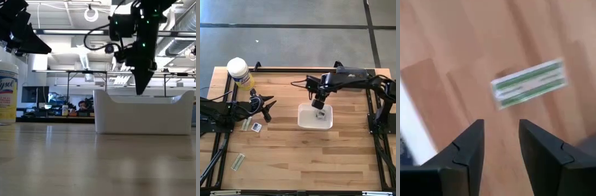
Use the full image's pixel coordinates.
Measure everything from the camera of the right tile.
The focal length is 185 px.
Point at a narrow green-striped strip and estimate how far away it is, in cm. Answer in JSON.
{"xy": [529, 83], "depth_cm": 22.0}
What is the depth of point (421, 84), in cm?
19.5
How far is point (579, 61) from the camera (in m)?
0.23
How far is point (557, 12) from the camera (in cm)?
21.4
